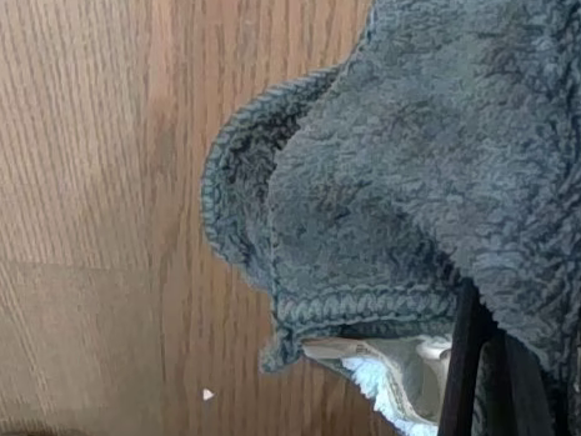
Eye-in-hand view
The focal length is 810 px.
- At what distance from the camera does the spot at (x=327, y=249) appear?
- 12.7 centimeters
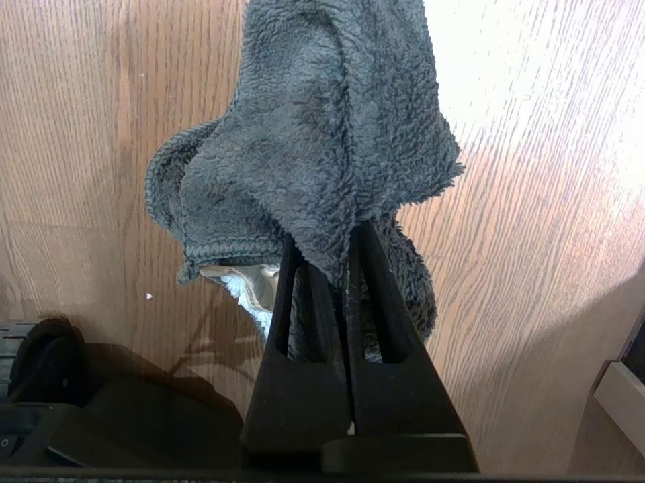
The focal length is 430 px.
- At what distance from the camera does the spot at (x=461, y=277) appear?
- 50.2 centimeters
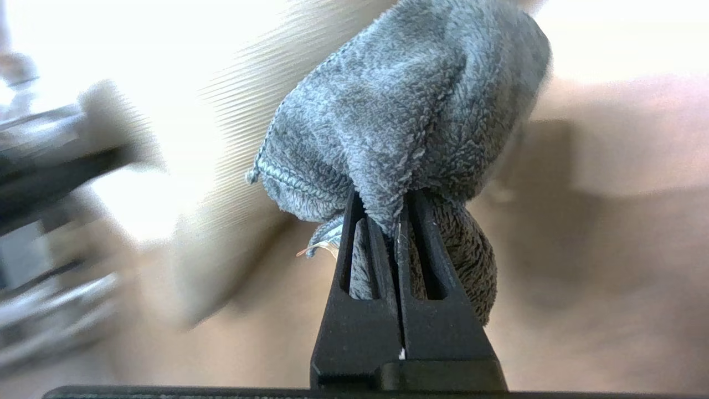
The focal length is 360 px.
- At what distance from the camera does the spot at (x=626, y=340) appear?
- 23.1 centimeters
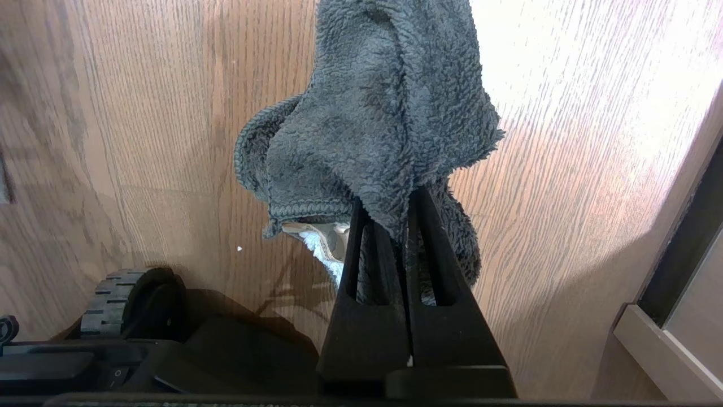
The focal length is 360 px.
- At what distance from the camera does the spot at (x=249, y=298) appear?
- 55.9 centimeters
